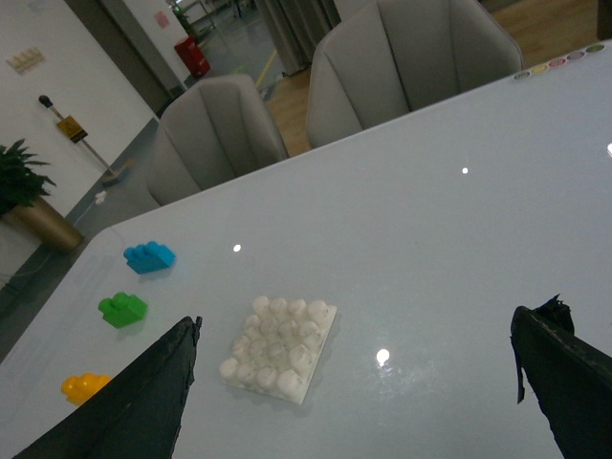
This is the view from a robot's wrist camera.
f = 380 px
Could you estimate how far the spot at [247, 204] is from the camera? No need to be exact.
82 centimeters
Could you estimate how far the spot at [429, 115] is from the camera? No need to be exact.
73 centimeters
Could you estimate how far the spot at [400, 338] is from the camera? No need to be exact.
44 centimeters
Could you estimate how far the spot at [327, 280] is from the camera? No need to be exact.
55 centimeters
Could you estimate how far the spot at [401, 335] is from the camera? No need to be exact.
44 centimeters
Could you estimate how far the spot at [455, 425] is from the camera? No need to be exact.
35 centimeters
